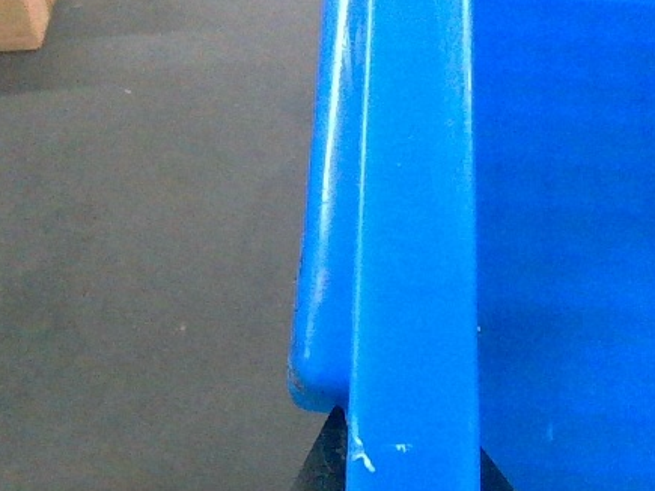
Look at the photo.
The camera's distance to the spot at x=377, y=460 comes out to 6.6 centimetres.
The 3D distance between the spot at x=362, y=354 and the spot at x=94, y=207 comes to 54.4 centimetres.
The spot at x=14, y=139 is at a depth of 64.5 centimetres.
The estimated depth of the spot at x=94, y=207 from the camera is 56.7 centimetres.
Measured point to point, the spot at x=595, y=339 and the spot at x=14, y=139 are 61.4 centimetres apart.
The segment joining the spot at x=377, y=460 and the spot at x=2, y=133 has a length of 69.1 centimetres.
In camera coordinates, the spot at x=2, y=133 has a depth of 64.9 centimetres.
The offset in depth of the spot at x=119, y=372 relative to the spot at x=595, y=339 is 21.6 centimetres.
